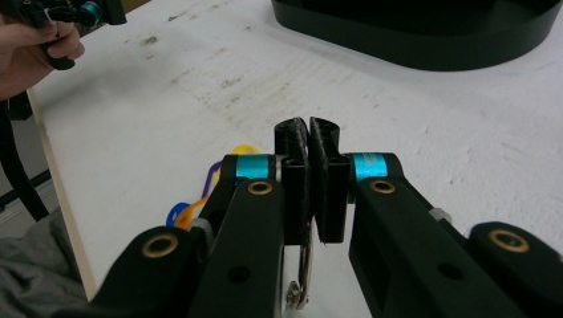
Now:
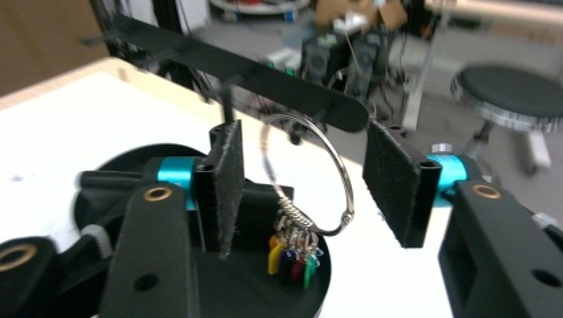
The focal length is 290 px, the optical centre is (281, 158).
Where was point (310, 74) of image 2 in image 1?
out of view
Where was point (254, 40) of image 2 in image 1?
out of view
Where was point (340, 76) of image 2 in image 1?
out of view
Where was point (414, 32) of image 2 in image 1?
out of view
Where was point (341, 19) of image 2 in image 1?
out of view
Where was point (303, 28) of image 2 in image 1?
out of view
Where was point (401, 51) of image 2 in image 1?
out of view
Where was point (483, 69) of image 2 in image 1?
out of view
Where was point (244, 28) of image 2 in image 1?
out of view
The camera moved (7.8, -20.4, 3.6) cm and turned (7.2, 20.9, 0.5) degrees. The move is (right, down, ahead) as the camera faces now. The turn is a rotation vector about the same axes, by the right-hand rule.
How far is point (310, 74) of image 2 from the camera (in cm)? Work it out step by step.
Same point in image 1: out of view, so can't triangulate
Estimated depth ≈ 156.2 cm
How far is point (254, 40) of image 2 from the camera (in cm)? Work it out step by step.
Same point in image 1: out of view, so can't triangulate
Estimated depth ≈ 232.1 cm
